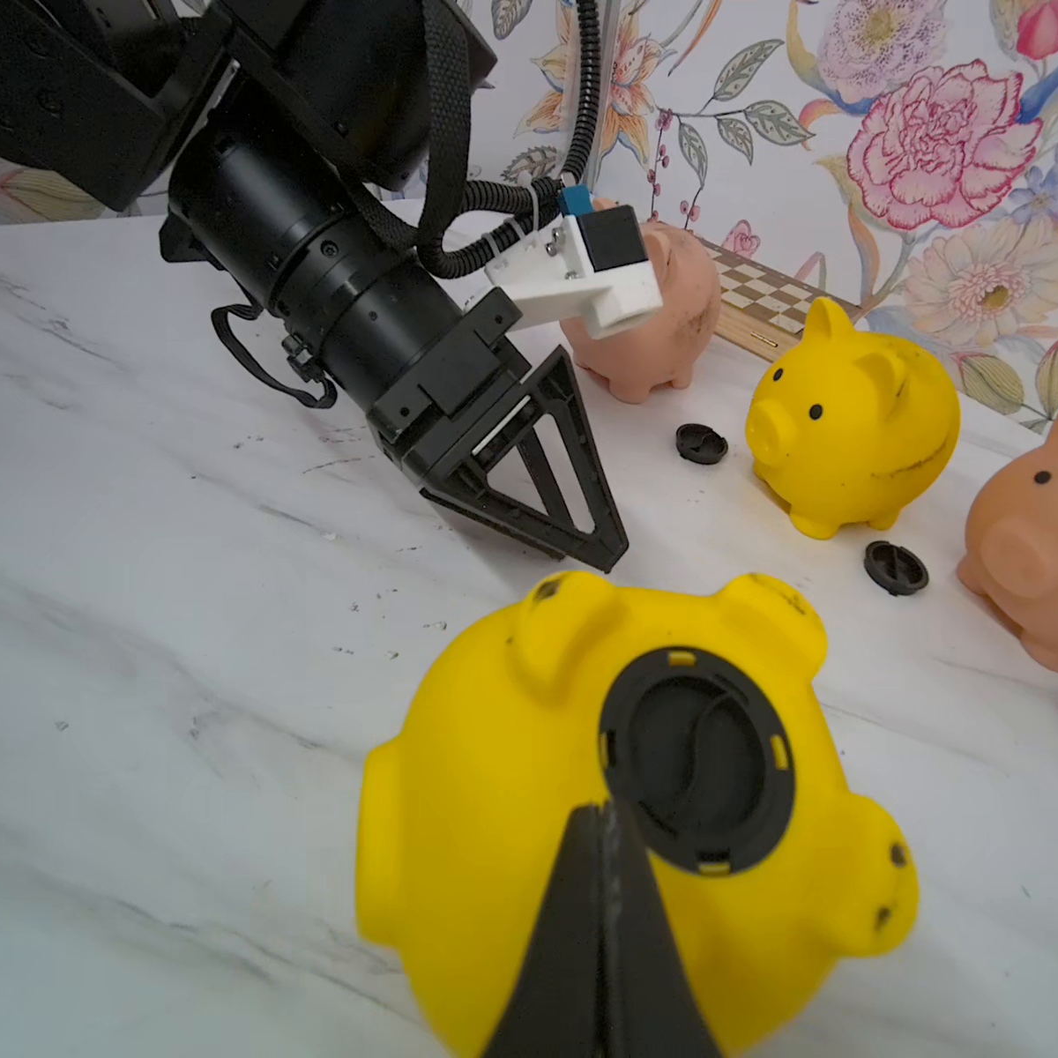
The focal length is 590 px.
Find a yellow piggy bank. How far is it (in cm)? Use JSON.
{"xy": [854, 416], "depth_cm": 30.1}
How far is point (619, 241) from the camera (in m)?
0.258
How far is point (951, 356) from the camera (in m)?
0.583
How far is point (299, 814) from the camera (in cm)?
20.2
